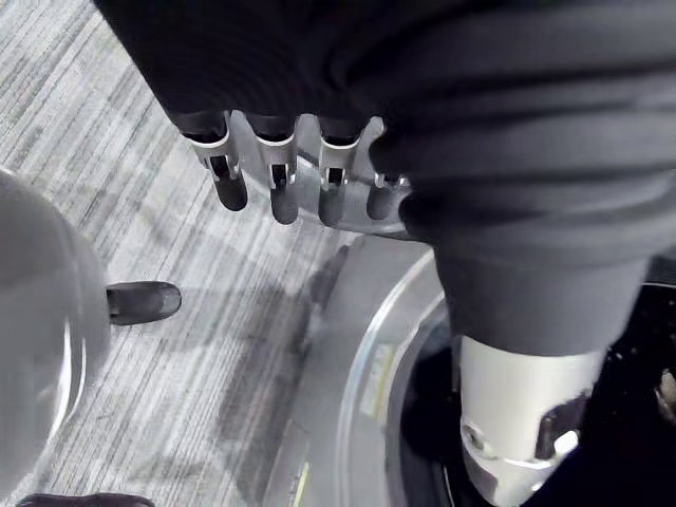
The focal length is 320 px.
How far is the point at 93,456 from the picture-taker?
1.585 ft

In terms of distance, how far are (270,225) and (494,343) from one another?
1.994ft

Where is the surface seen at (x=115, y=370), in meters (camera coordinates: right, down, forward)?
(-0.367, 0.170, 0.510)

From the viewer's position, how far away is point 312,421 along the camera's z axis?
0.575m

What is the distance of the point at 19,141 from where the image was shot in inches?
19.27

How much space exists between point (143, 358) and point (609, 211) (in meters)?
0.629

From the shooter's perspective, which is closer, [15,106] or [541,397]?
[541,397]

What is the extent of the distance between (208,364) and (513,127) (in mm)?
614

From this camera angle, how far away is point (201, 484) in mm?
534

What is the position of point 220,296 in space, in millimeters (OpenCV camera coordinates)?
(-231, 60, 586)

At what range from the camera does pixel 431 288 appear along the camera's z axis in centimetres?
40.3

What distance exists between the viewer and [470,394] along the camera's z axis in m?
0.086

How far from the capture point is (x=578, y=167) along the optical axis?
0.046m

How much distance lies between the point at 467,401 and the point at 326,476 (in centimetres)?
44.8

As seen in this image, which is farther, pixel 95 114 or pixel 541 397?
pixel 95 114

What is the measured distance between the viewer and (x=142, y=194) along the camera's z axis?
0.550 meters

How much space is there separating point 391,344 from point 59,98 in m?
0.654

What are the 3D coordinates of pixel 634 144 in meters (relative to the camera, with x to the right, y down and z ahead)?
(0.040, -0.017, 0.044)

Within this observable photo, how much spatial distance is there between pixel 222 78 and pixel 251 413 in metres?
0.613

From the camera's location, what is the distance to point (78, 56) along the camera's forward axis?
53.5 cm

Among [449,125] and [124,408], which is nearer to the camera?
[449,125]
